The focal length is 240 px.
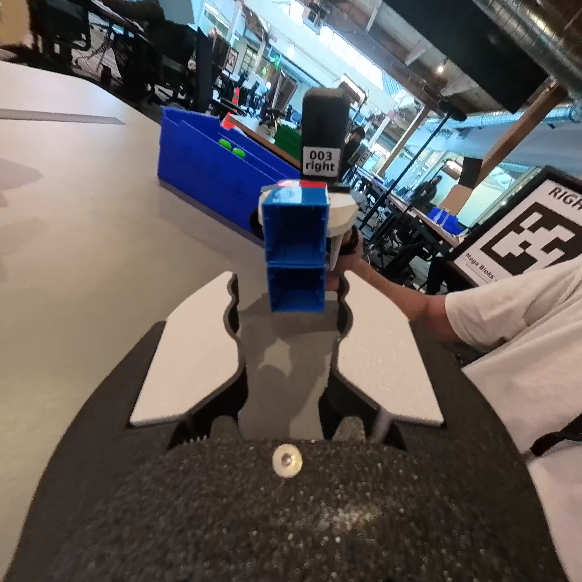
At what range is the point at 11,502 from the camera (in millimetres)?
113

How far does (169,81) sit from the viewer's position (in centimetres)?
300.4

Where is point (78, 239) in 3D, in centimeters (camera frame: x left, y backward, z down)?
(20.8, -24.0, -5.1)

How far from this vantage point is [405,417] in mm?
61

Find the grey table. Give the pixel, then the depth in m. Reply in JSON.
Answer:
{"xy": [94, 252], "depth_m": 0.238}

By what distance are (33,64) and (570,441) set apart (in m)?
3.67

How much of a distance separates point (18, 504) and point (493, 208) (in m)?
5.85

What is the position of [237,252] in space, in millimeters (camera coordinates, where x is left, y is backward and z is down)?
(81, -373, -59)

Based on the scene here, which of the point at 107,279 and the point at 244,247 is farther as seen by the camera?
the point at 244,247

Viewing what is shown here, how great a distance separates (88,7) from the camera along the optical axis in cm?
200.1

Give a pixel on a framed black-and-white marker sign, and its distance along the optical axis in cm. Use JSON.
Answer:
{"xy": [535, 232], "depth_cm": 58.2}

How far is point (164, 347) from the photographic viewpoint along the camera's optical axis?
0.261 feet

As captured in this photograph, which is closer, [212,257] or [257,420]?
[257,420]

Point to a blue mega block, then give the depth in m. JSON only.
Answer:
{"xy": [294, 255], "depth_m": 0.130}

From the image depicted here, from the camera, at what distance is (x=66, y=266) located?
0.696 ft

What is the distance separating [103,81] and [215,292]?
3.84m

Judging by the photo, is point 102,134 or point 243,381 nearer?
point 243,381

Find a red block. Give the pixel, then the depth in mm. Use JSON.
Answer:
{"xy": [312, 184], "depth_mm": 144}

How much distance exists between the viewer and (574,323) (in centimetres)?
29.2

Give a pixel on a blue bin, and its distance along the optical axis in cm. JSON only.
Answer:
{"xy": [204, 170], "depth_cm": 38.9}

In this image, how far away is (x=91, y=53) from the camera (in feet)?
10.40

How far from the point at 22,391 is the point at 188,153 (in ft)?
1.18
